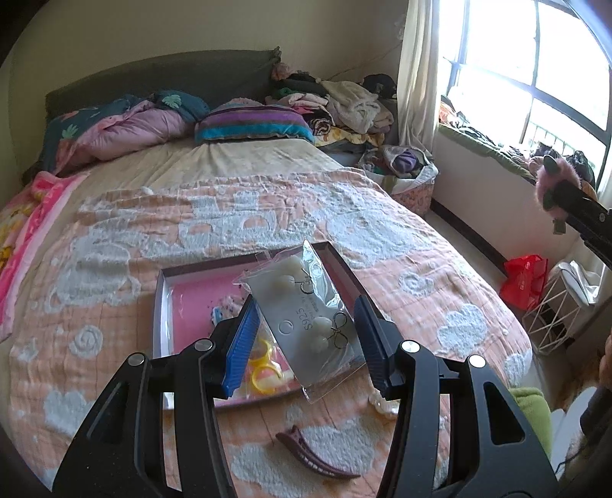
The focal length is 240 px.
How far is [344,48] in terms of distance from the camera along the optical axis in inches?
66.60

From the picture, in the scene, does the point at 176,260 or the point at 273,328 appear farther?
the point at 176,260

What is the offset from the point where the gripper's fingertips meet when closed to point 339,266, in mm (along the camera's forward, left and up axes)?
(273, -58, -3)

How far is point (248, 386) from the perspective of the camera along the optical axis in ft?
0.78

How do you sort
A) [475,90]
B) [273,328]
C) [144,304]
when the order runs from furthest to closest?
1. [475,90]
2. [144,304]
3. [273,328]

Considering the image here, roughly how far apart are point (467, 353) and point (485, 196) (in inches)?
58.62

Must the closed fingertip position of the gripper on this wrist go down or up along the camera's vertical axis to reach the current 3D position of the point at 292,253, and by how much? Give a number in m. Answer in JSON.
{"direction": "up", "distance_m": 0.030}

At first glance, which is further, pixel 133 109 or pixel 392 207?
pixel 133 109

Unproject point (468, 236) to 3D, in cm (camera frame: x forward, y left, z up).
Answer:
(148.2, -123.4, 6.1)

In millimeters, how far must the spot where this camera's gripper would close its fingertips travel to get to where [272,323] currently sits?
28

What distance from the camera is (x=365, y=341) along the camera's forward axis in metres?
0.09

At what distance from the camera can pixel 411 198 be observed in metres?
1.44

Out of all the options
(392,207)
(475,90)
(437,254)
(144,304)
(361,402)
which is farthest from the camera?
(475,90)

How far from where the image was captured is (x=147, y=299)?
0.32 meters

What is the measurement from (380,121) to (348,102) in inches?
11.29

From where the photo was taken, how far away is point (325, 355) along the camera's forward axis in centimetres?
10.4

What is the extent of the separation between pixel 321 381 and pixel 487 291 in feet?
1.71

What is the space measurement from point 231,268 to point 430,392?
364mm

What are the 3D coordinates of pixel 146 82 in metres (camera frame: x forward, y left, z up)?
(1.178, 1.232, 1.251)

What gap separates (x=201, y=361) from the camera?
0.07 m

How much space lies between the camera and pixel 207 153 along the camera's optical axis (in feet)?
2.92

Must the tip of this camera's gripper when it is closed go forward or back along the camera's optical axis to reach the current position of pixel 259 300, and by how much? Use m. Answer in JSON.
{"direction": "back", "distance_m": 0.019}

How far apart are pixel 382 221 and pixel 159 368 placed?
57.8cm

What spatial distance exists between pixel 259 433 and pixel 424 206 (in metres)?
1.66

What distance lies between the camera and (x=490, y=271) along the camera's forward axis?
1.25 m

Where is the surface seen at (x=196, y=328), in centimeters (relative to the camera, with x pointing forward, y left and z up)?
(29.7, 15.7, -12.1)

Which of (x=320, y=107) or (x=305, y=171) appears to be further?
(x=320, y=107)
